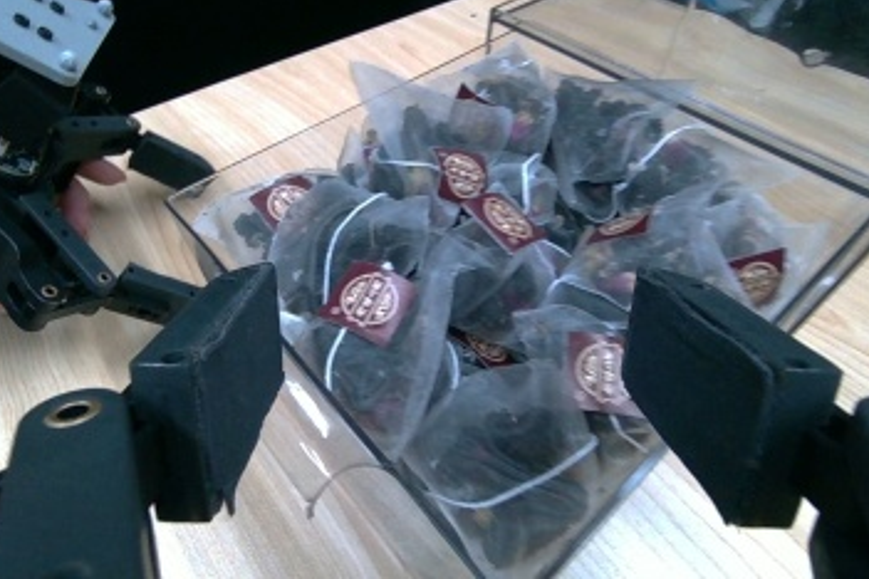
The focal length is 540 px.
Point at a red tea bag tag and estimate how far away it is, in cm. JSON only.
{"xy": [375, 295], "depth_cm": 14.3}
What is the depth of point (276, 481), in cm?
20.4
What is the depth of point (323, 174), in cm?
18.2
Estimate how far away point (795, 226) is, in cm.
15.5
